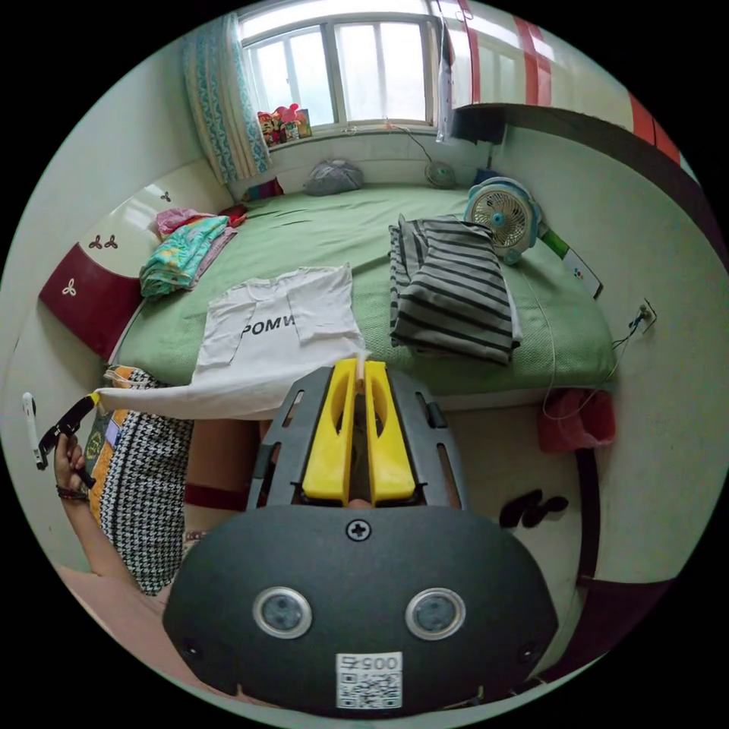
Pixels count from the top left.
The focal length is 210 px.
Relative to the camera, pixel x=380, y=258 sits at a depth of 60.7 centimetres.
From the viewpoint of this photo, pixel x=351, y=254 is 66.7 centimetres away.
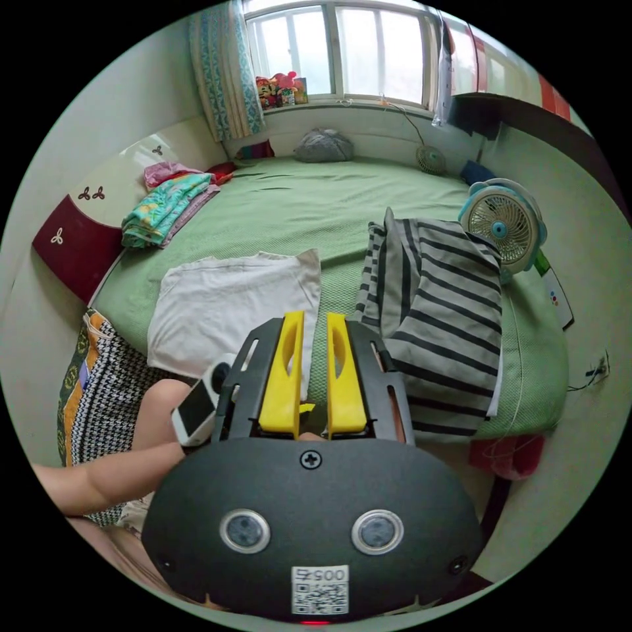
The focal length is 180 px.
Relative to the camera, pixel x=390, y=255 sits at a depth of 22.6 centimetres.
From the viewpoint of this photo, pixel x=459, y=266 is 22.9 centimetres away.
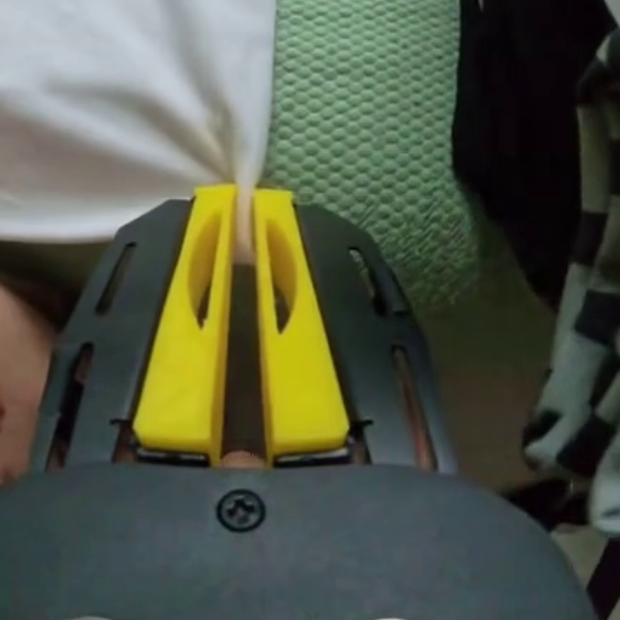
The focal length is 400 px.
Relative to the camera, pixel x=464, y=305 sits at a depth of 19.3 centimetres.
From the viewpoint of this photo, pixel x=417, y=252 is 18.1 centimetres away.
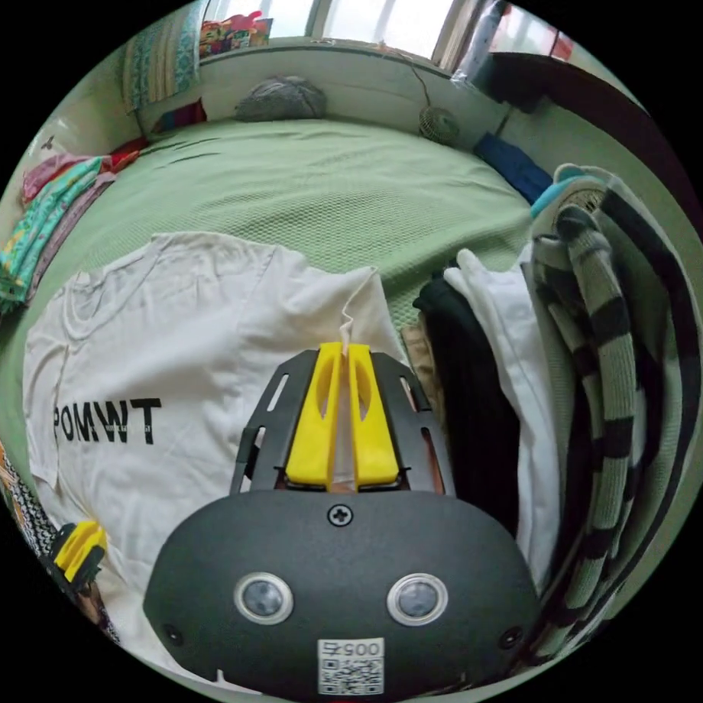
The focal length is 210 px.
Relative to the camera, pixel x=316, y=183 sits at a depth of 28.2 centimetres.
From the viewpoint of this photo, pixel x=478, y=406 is 10.1 centimetres away.
